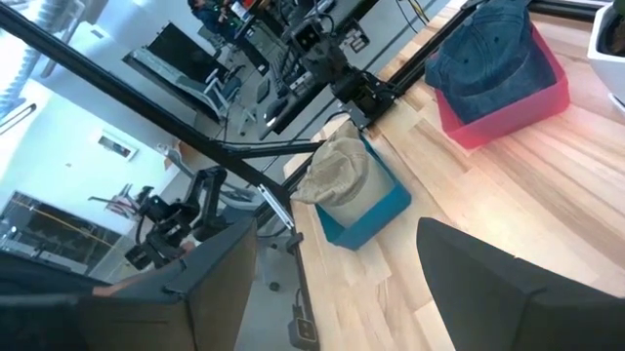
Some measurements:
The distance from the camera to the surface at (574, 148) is 45.6 centimeters.
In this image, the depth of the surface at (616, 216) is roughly 38.2 centimeters.
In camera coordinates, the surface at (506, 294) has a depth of 6.5 centimeters.
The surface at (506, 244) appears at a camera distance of 45.5 centimeters.
